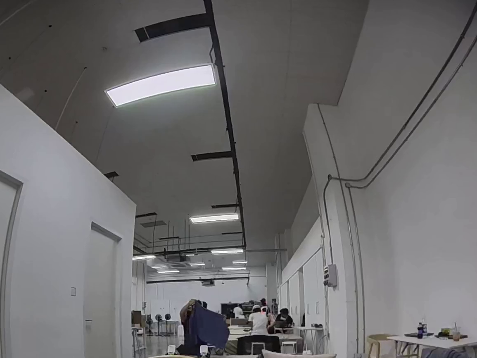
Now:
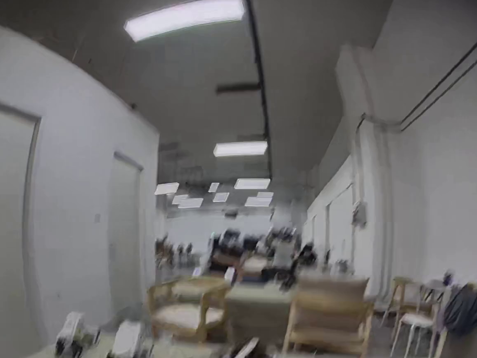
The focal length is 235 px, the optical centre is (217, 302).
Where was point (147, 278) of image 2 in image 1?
[123, 354]
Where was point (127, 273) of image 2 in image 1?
[102, 346]
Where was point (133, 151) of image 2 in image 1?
[110, 222]
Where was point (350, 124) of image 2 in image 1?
[318, 185]
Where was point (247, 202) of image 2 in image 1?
[223, 268]
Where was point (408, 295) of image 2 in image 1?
[384, 352]
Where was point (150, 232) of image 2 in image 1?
[126, 307]
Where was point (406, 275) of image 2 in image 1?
[380, 331]
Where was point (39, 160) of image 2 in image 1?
[17, 230]
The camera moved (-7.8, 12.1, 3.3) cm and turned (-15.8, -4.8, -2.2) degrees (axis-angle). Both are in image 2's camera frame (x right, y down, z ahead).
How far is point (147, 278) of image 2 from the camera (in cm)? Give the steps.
In image 1: (123, 354)
Lens distortion: too large to triangulate
Depth ≈ 367.8 cm
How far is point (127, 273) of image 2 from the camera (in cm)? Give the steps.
In image 1: (102, 346)
Lens distortion: too large to triangulate
Depth ≈ 318.7 cm
